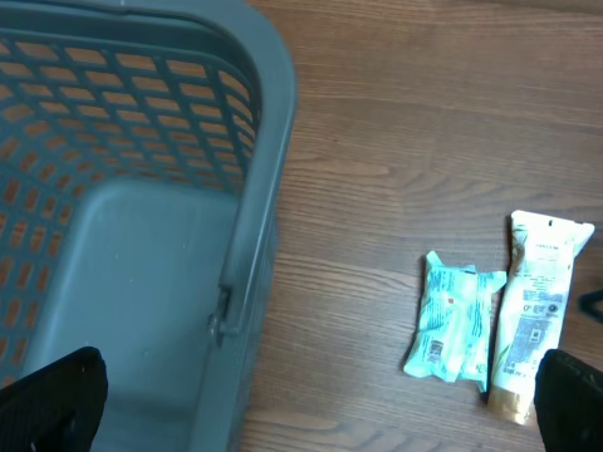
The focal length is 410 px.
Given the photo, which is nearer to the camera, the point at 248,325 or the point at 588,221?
the point at 248,325

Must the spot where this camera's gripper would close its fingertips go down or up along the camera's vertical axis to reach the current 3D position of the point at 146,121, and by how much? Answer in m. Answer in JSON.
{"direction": "up", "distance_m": 0.121}

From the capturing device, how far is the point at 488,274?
0.409 meters

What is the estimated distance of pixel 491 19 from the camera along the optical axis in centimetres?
51.9

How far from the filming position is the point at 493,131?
1.572 ft

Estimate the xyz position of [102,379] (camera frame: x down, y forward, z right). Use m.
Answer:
(0.036, 0.097, -0.047)

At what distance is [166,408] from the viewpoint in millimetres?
408

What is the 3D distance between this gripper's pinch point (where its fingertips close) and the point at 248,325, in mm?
100

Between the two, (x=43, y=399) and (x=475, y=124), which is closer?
(x=43, y=399)

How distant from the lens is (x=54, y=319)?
43.3cm

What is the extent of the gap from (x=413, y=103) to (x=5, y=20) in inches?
15.87

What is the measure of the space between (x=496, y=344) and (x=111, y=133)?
41.5cm

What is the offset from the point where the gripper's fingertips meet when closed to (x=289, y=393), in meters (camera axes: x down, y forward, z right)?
(0.141, 0.330, -0.014)

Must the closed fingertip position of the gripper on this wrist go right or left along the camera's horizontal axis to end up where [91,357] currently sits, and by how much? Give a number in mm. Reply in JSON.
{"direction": "left", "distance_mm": 49}

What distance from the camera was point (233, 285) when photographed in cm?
17.6

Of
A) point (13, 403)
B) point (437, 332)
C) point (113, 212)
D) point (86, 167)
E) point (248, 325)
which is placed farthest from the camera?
point (113, 212)

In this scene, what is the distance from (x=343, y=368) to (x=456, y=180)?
24.8 centimetres

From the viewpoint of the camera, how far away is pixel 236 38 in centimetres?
21.1

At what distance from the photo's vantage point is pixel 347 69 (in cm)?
51.8

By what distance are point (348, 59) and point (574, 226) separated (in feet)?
1.077

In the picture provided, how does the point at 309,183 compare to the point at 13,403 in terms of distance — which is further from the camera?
the point at 309,183

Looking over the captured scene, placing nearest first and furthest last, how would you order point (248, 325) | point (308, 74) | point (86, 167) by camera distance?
1. point (248, 325)
2. point (86, 167)
3. point (308, 74)

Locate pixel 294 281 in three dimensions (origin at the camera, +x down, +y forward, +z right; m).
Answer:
(0.062, 0.454, -0.007)

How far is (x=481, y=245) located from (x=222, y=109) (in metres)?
0.316

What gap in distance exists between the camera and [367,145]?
19.25 inches

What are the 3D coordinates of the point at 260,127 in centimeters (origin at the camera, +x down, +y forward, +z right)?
(-4.7, 19.5, -1.9)
